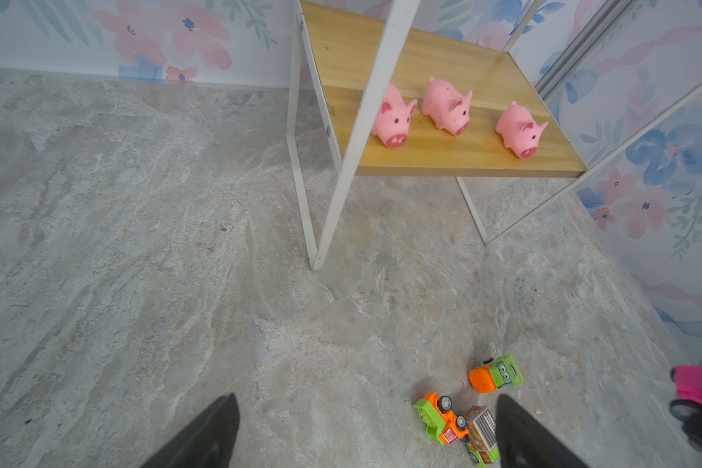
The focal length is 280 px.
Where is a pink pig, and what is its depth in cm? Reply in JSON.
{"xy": [519, 130], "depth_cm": 25.6}
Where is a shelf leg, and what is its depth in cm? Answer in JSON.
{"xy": [289, 125], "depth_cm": 38.9}
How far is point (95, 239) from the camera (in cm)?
27.1
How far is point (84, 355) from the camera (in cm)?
23.1
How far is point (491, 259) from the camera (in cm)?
43.1
